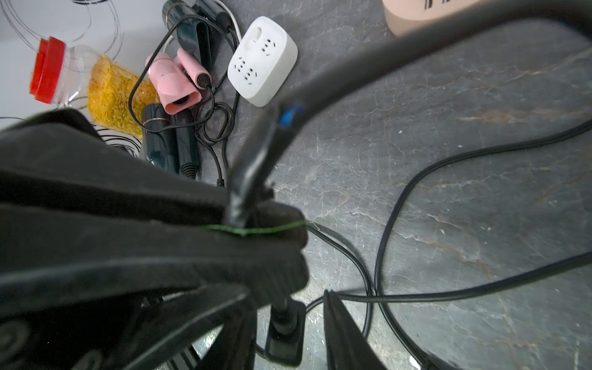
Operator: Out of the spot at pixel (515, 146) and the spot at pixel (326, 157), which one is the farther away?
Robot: spot at pixel (326, 157)
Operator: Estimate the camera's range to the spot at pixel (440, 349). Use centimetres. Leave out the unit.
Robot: 15.7
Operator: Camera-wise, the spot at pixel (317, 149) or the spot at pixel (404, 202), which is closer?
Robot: spot at pixel (404, 202)
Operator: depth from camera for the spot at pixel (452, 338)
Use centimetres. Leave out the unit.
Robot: 15.5
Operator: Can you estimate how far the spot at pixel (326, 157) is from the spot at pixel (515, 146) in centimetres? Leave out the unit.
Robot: 14.9
